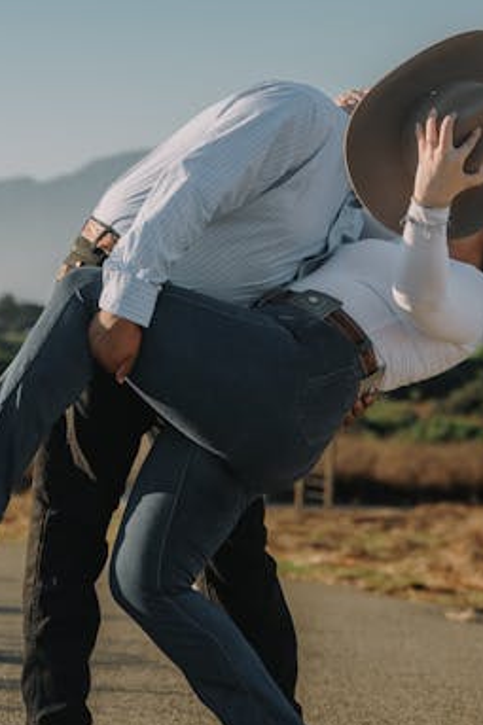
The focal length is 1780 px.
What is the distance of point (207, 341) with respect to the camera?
12.1 feet

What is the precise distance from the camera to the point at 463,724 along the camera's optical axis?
18.0ft

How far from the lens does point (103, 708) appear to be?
218 inches

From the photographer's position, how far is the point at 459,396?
50.4 m

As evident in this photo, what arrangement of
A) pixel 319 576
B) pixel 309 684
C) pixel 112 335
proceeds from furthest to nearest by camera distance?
pixel 319 576, pixel 309 684, pixel 112 335

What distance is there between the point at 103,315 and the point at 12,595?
6650mm

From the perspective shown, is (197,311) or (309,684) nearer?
(197,311)

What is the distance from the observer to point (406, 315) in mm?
3856

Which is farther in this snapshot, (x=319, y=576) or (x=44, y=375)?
(x=319, y=576)

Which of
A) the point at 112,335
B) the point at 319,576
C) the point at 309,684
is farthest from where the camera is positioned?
the point at 319,576

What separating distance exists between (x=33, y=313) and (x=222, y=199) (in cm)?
5588

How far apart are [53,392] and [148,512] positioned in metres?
0.37

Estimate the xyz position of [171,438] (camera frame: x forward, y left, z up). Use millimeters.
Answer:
(3916, 154, -166)

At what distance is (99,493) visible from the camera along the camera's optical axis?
412 centimetres

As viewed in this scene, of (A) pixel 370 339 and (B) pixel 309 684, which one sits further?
(B) pixel 309 684

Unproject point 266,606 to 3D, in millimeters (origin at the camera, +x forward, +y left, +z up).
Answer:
(4487, -62, -612)

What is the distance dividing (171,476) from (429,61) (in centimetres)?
109

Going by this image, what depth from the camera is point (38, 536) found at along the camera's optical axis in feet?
13.6

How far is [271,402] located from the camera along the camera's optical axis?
12.1 feet

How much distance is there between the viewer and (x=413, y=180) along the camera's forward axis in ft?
13.0

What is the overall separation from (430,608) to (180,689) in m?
4.41

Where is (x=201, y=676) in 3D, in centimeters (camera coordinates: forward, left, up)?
(392, 9, -69)

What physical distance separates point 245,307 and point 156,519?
497 mm
